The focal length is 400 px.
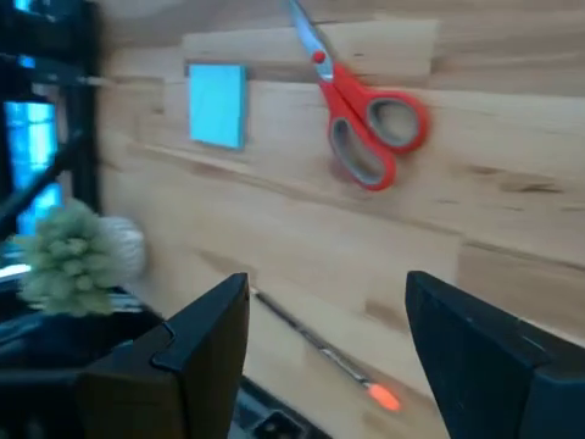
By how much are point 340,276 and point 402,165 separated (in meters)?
0.107

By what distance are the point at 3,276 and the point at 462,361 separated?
64.8cm

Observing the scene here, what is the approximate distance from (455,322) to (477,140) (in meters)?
0.201

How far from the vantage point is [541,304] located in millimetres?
238

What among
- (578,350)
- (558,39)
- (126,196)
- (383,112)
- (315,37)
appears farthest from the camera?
(126,196)

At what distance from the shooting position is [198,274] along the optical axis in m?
0.471

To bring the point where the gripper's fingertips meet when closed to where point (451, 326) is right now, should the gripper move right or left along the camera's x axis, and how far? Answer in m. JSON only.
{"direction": "right", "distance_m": 0.021}

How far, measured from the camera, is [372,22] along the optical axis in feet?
0.925

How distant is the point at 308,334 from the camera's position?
36.5cm

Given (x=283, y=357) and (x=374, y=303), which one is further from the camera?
(x=283, y=357)

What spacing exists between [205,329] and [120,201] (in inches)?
22.00

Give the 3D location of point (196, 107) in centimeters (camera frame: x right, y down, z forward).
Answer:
(-10.1, -11.8, 42.0)

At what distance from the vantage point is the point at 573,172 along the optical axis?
0.218 m

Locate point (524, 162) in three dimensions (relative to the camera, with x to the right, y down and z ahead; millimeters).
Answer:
(138, -34, 232)

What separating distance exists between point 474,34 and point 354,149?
0.109 metres

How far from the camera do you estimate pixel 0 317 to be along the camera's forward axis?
550 mm

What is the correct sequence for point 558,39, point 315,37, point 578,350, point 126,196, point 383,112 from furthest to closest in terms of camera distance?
point 126,196 > point 315,37 > point 383,112 > point 558,39 > point 578,350

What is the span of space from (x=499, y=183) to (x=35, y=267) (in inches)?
18.75

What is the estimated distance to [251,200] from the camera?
15.40 inches

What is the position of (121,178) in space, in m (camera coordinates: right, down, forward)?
(-0.243, -0.058, 0.564)

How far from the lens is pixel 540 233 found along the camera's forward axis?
0.233 meters

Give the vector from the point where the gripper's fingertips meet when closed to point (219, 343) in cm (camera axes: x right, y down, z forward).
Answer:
(-2.6, 0.5, -3.3)

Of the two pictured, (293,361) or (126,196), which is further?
(126,196)

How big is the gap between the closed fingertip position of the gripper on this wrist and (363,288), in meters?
0.218

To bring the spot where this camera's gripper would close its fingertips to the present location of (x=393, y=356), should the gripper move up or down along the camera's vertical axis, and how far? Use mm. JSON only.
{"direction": "down", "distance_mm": 89}

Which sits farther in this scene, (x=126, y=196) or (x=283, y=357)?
(x=126, y=196)

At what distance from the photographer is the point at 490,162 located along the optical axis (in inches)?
9.62
